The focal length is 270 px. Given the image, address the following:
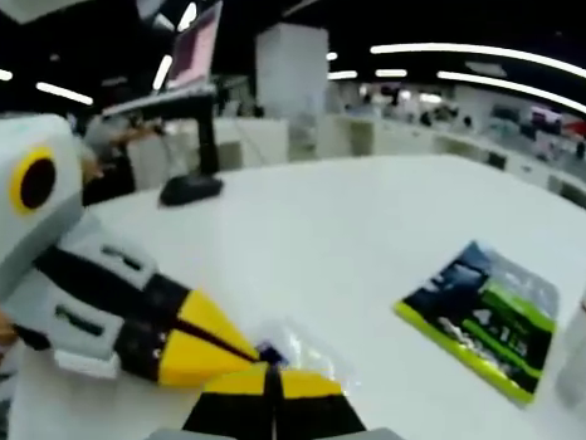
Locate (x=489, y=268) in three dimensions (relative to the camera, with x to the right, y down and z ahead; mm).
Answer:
(195, 41, 208)

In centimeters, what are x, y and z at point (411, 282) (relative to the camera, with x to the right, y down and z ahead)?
(9.8, 4.9, 19.9)

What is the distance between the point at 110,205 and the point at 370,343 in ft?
1.445

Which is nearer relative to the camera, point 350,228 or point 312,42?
point 350,228

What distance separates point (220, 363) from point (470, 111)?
5434 millimetres

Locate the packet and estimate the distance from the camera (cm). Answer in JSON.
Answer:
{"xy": [491, 316], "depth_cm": 15.1}

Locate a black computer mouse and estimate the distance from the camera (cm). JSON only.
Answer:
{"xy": [190, 189], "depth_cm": 36.1}

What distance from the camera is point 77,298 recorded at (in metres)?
0.091

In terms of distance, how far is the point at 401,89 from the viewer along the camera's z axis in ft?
14.042

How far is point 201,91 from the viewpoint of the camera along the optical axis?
21.80 inches

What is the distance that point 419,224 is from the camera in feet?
0.980

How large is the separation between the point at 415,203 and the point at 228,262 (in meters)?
0.282

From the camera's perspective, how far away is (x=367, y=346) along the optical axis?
143 mm

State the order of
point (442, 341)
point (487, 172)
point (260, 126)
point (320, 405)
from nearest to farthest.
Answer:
1. point (320, 405)
2. point (442, 341)
3. point (487, 172)
4. point (260, 126)

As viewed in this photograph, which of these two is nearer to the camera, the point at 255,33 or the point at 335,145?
the point at 335,145

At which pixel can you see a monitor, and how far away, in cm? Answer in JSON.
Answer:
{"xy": [195, 66], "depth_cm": 58.2}

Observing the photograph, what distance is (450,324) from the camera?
0.491ft

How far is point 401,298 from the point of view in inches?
7.13

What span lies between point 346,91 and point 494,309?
5245mm

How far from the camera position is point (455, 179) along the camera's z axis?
0.528 meters
